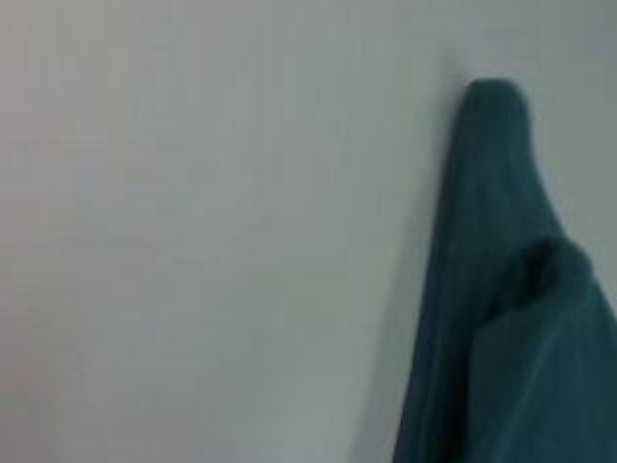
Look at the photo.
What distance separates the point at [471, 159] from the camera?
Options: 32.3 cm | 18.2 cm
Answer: 32.3 cm
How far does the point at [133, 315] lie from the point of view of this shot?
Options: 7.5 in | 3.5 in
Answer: 7.5 in
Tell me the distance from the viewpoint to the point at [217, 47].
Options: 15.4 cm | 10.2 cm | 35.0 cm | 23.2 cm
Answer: 23.2 cm
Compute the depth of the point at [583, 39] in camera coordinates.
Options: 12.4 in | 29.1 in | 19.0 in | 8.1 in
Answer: 19.0 in
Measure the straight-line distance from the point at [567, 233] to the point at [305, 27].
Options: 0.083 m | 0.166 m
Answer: 0.166 m
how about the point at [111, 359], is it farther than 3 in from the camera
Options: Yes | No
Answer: Yes
